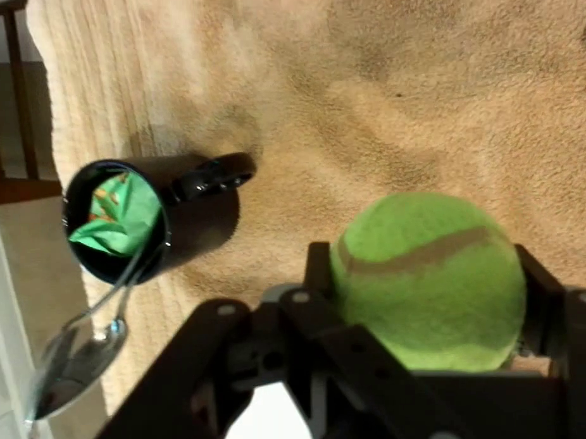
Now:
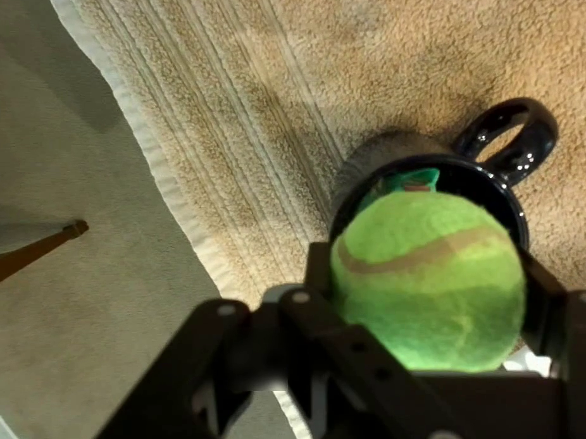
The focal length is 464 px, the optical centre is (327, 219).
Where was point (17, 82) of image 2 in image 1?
hidden
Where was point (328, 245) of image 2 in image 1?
on the gripper
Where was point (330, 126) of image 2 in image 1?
[159, 139]
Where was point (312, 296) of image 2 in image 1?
on the gripper
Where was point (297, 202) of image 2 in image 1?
hidden
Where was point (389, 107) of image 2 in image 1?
[195, 138]
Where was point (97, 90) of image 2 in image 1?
hidden
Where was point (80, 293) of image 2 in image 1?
hidden
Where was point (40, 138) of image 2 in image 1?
hidden
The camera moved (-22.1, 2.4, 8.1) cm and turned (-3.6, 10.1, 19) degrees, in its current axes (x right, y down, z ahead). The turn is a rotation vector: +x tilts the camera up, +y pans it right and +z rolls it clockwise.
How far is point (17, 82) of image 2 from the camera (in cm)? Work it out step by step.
Same point in image 1: hidden, so can't triangulate
Depth ≈ 103.5 cm
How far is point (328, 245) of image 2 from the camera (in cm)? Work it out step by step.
Same point in image 1: it moves with the camera, so can't triangulate
Depth ≈ 15.5 cm
